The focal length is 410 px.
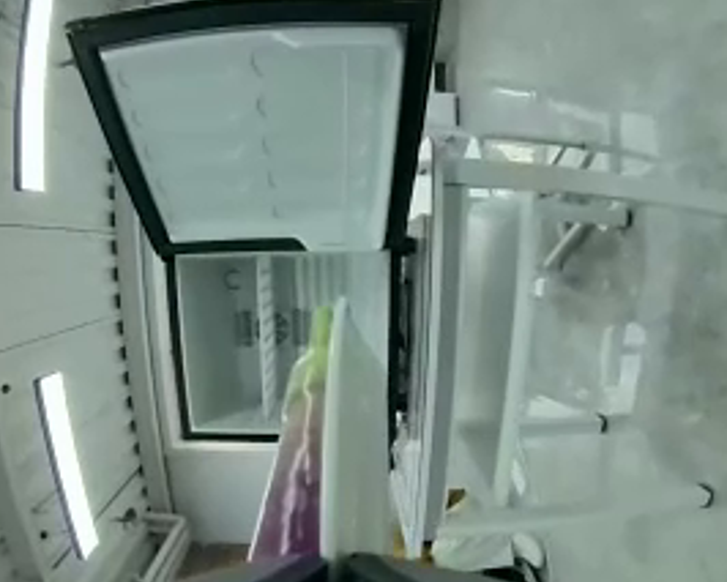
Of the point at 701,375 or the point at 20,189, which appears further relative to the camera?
the point at 20,189

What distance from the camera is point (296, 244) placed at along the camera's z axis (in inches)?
33.38

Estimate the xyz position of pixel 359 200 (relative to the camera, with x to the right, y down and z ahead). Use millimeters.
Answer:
(-7, -166, 758)

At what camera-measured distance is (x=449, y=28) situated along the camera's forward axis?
12.352 ft

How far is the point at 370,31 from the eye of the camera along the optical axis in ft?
1.754

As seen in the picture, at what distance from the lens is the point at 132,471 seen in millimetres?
3783

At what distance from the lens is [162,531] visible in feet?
12.292

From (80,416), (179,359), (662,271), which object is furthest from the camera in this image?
(80,416)

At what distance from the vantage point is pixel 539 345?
2076 millimetres

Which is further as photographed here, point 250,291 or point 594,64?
point 594,64

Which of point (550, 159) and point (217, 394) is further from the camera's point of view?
point (550, 159)

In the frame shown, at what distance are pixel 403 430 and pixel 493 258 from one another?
0.503m

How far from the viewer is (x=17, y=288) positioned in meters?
2.404

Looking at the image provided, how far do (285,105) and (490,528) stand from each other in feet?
3.257

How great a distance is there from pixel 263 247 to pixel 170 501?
440.6 cm

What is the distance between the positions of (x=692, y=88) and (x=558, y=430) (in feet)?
4.314

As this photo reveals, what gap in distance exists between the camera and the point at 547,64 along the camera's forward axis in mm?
2045

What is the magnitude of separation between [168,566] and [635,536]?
160.92 inches

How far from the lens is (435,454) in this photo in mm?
821

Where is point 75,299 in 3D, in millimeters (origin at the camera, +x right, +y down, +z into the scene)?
(-2475, -3, 3122)

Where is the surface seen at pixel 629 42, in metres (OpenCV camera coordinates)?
(1.030, -1.007, 1.386)

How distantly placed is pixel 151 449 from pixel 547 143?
454.2 centimetres

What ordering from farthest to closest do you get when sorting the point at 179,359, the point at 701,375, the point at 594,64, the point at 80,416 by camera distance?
the point at 80,416, the point at 594,64, the point at 701,375, the point at 179,359
